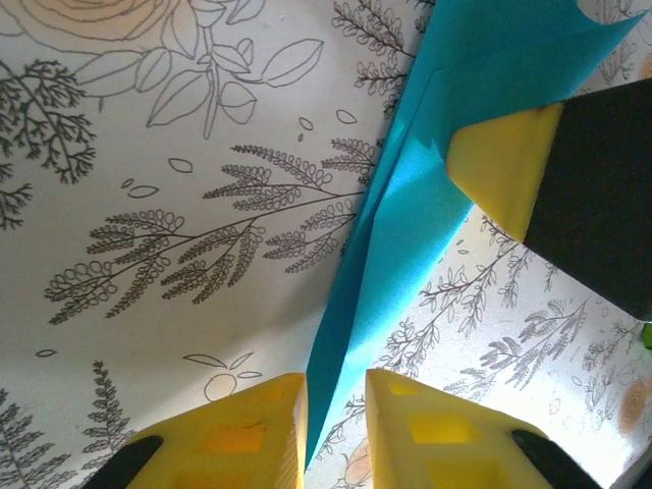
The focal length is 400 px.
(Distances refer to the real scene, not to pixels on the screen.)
From pixel x=386, y=329 to pixel x=571, y=193 it is 6.8 cm.
Straight-line distance, pixel x=532, y=420 to pixel x=503, y=406: 3.0 cm.
The z-distance from the camera to pixel x=303, y=367 is 11.8 cm.
The depth of pixel x=503, y=406 is 18.1 cm.
Of pixel x=386, y=329 and pixel x=214, y=435, the camera is farther from pixel x=386, y=329.
Seen from the camera, pixel x=595, y=416 lies at a depth of 23.8 cm.
